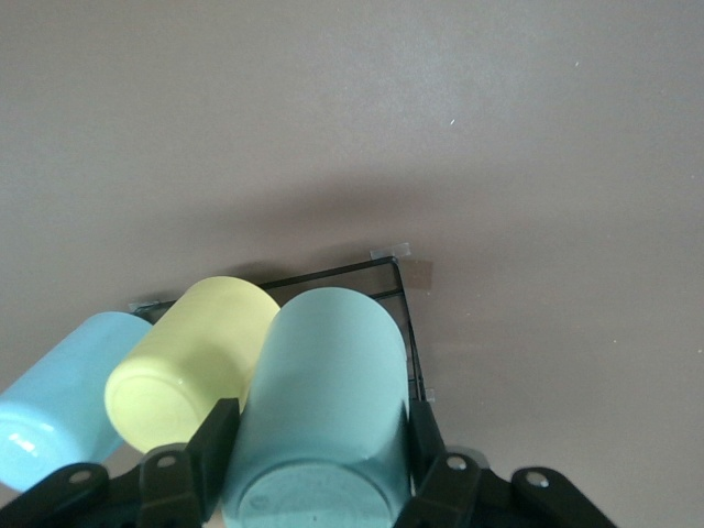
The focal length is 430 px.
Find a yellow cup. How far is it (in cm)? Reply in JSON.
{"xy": [196, 358], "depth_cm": 20.4}
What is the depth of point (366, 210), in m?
0.323
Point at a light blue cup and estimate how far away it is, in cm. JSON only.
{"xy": [55, 424], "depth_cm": 20.5}
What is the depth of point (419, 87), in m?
0.295
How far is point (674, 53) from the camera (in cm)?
28.2
